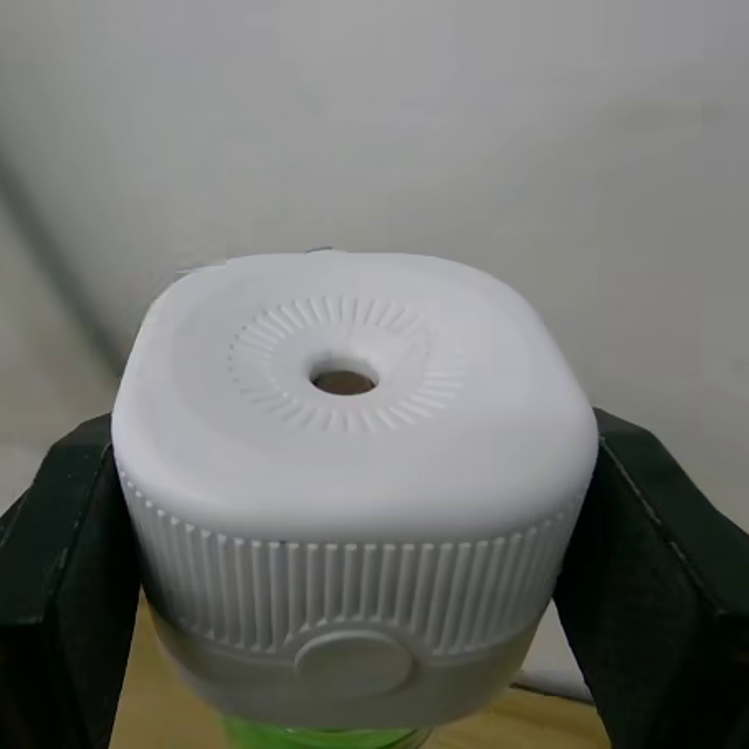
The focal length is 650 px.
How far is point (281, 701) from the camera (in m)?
0.074
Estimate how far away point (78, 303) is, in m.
0.204
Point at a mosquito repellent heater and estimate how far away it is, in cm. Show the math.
Position in the image: (354, 434)
Edges: (124, 490), (584, 490)
Size in the image = 584 - 124 = 460 px
Physical size: about 4.8 cm
Distance = focal length * physical size / size in the image = 650 * 4.8 / 460 = 6.8 cm
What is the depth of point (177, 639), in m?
0.075
